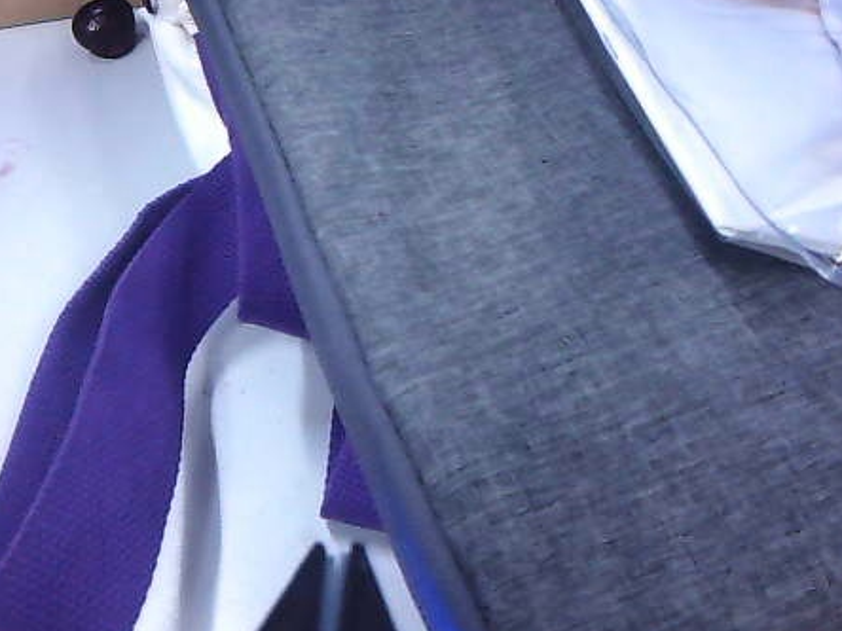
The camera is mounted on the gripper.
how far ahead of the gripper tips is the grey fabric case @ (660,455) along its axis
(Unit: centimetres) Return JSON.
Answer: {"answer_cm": 4.2}
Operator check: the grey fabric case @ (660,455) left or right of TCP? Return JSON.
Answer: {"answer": "right"}
